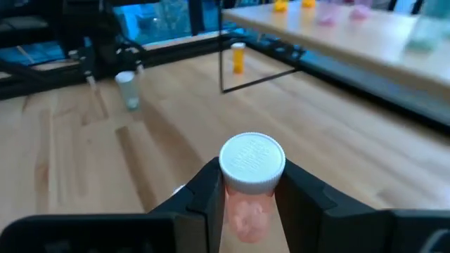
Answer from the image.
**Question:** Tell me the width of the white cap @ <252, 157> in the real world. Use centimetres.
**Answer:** 2.5

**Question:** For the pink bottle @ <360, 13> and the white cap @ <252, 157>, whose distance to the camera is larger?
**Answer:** pink bottle

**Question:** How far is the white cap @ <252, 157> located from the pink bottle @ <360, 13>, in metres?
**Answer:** 0.313

